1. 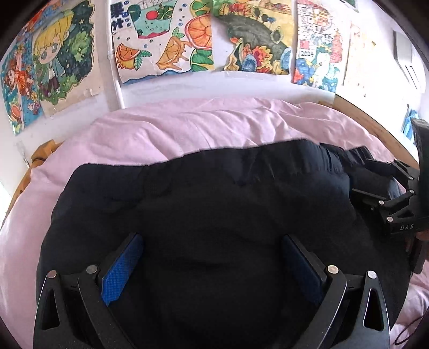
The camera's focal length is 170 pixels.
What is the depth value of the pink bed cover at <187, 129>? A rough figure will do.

11 inches.

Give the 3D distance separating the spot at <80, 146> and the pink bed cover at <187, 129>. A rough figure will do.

8 inches.

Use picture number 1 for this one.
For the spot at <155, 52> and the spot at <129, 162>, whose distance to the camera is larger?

The spot at <155, 52>.

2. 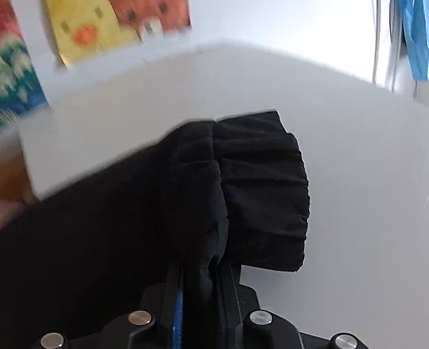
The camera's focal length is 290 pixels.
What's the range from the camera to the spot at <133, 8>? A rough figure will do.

13 inches.

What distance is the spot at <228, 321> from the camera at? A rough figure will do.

3 inches.

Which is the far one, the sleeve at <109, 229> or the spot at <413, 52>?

The spot at <413, 52>.

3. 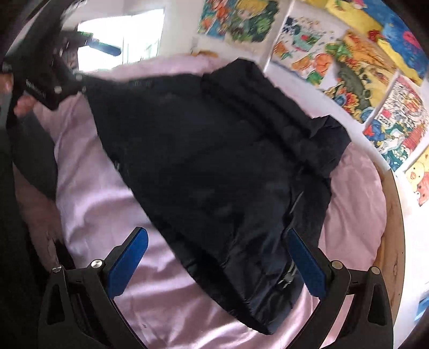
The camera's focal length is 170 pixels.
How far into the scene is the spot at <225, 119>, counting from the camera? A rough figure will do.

12 inches.

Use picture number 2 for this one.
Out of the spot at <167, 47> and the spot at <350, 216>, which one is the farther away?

The spot at <167, 47>.

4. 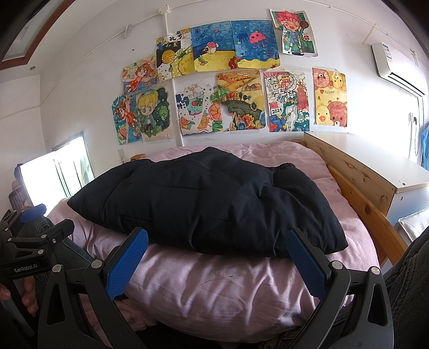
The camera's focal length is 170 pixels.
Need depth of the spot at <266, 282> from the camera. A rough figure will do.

8 inches.

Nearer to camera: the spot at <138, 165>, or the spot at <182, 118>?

The spot at <138, 165>.

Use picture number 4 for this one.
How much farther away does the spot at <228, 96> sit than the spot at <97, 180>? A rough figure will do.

21 inches.

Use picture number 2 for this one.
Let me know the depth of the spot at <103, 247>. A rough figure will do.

6 inches.

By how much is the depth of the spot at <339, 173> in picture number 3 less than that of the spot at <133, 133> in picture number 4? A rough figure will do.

26 inches.

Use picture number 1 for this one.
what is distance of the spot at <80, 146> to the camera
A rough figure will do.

9 inches.

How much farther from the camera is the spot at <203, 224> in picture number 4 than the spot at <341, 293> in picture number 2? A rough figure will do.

2 inches.

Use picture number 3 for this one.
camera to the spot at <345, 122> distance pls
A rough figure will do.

20 inches.

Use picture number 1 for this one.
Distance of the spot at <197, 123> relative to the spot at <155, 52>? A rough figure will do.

10 inches.

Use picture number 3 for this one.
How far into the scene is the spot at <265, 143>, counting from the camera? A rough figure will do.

12 inches.

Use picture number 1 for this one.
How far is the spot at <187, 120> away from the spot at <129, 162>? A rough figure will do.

5 inches.

